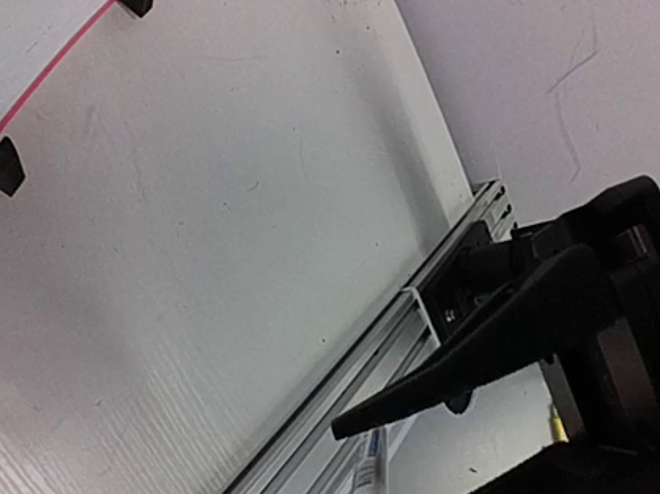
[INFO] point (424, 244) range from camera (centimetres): 56
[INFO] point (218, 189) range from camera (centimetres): 35
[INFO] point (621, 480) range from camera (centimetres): 11
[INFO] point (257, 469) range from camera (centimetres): 31
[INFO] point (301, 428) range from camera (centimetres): 35
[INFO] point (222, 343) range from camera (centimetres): 33
